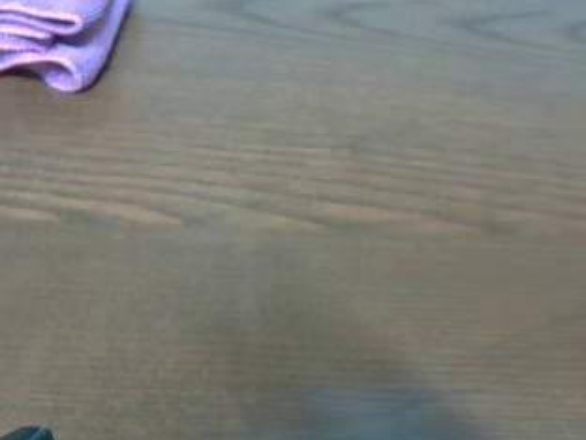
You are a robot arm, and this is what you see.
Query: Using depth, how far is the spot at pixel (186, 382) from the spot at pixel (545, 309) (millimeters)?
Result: 172
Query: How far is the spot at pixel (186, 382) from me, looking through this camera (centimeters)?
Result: 25.3
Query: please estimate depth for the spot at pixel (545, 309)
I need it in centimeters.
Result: 28.8
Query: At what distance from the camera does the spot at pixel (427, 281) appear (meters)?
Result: 0.299
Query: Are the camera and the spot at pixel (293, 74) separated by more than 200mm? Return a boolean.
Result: true
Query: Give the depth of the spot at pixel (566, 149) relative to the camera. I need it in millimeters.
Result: 388
